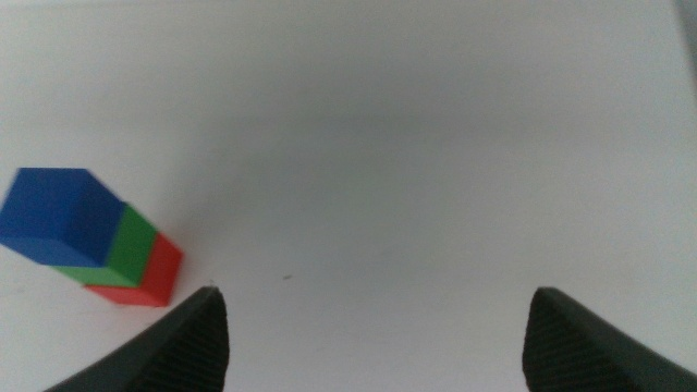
> Is the green cube seen at (122, 271) still farther away than 20 inches along the line the tool tip is pointing?
[A] Yes [B] No
[B] No
> How far ahead of your fingertips is the blue cube seen at (61, 211), counting only the way the gripper faces?
[A] 3.3 inches [B] 2.2 inches [C] 7.2 inches [D] 4.9 inches
[C] 7.2 inches
> Side of the blue cube seen at (61, 211) with respect to the end effector: left or right?
[A] right [B] left
[B] left
> lateral offset of the green cube seen at (122, 271) from the gripper fingers?
[A] left 6.7 inches [B] right 6.7 inches
[A] left 6.7 inches
